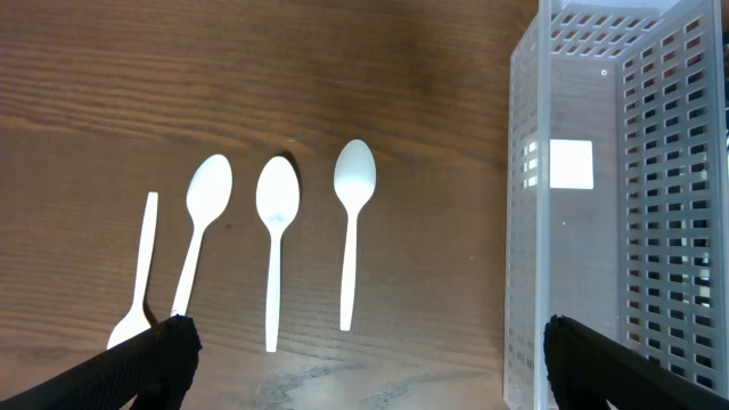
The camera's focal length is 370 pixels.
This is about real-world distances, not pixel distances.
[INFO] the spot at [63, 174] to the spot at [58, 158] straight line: 0.015 meters.
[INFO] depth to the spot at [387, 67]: 0.346 meters.
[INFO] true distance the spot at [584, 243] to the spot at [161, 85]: 0.413 meters.
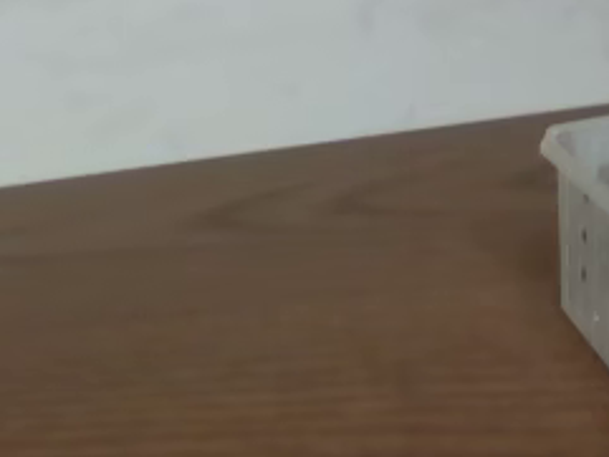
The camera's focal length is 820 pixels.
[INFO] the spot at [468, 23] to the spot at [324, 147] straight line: 0.130 meters.
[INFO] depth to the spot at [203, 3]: 0.573 meters.
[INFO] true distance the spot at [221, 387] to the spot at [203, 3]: 0.302 meters.
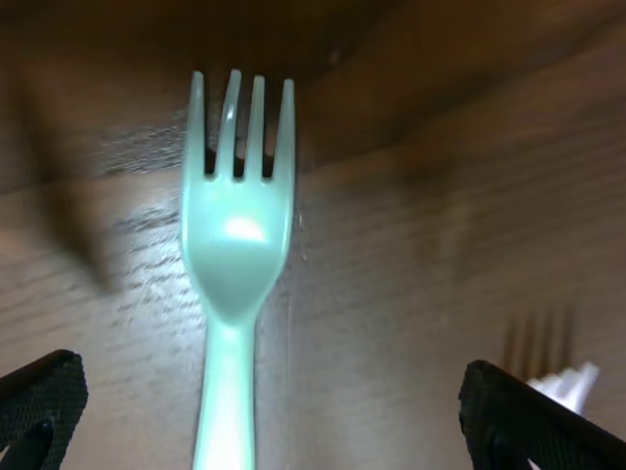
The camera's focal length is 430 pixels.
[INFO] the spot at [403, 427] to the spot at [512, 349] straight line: 0.044 meters.
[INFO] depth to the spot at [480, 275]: 0.119 meters.
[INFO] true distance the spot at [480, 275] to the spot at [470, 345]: 0.026 meters.
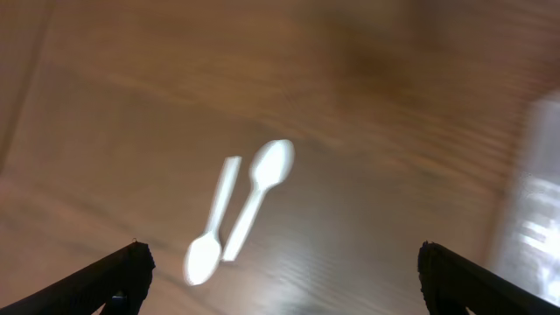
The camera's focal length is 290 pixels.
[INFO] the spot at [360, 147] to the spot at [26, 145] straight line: 0.504 meters.
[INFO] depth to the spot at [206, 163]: 0.378 meters.
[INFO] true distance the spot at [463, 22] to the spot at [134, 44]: 0.434 meters.
